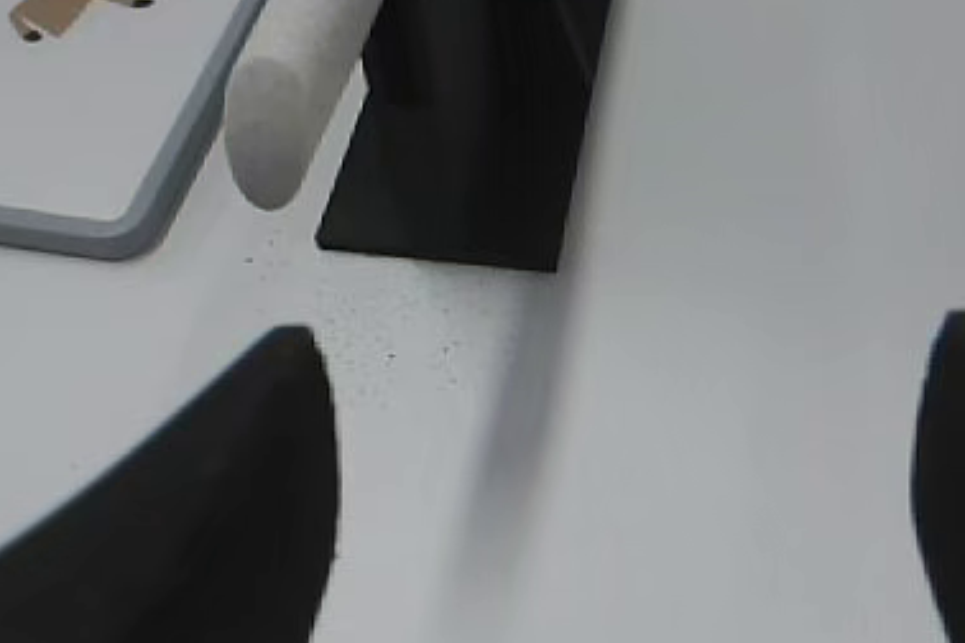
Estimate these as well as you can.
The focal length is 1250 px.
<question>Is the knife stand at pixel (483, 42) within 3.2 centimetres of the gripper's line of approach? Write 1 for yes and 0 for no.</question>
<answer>0</answer>
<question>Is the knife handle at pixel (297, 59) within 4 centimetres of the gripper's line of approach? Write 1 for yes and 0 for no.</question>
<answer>0</answer>
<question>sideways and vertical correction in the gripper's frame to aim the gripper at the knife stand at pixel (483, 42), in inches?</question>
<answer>Shift 1.7 inches to the left and 2.3 inches down.</answer>
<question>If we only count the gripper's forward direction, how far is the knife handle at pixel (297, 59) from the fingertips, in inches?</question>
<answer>About 5.7 inches along the axis.</answer>
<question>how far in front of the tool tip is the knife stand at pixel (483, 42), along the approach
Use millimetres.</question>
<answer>279 millimetres or so.</answer>
